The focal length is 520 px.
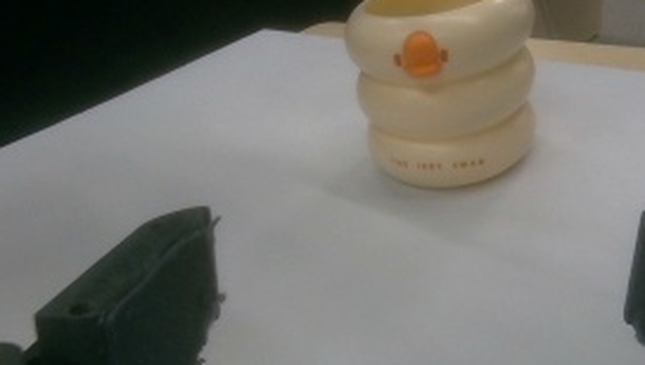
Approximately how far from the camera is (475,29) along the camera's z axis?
243 mm

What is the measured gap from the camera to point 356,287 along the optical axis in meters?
0.248

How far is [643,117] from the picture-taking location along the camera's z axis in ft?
1.016

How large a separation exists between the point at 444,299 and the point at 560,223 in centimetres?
7.6

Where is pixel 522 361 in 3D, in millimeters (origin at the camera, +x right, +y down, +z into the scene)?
(78, 69, 191)

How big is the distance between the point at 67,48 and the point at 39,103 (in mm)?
71

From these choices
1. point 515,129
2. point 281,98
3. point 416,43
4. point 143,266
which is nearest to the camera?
point 143,266

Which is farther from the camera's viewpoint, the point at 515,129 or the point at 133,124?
the point at 133,124

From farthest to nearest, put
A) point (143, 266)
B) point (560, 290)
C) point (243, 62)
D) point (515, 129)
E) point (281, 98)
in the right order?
point (243, 62), point (281, 98), point (515, 129), point (560, 290), point (143, 266)

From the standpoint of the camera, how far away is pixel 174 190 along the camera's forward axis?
1.228 ft

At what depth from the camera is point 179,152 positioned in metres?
0.424

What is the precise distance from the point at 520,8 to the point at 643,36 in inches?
83.87

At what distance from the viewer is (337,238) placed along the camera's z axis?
0.284m

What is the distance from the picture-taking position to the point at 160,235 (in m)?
0.083

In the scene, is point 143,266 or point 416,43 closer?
point 143,266

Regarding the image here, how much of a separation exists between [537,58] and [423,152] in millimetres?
264

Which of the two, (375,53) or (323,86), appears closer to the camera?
(375,53)

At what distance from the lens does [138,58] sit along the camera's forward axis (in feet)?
2.268

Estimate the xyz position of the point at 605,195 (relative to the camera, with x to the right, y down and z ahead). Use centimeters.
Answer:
(14.9, 0.7, 25.7)

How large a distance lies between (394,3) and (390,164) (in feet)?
0.321

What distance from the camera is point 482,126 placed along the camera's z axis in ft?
0.875

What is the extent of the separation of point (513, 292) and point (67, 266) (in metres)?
0.261

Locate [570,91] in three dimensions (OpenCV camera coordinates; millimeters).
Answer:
(180, -66, 359)
